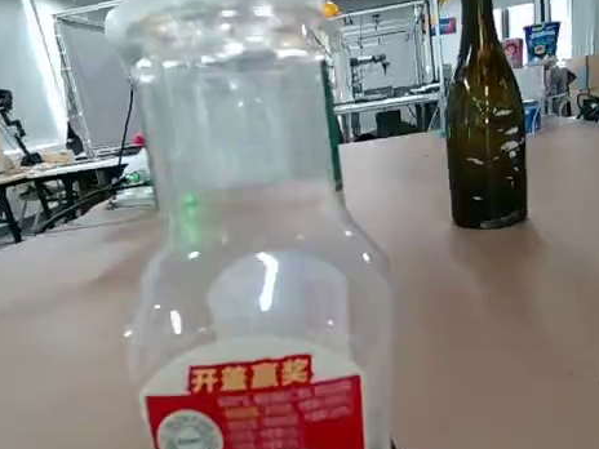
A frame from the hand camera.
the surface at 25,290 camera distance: 0.60 meters
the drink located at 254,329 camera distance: 0.09 meters
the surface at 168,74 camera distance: 0.09 meters
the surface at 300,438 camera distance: 0.09 meters
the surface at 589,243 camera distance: 0.46 meters
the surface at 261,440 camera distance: 0.09 meters
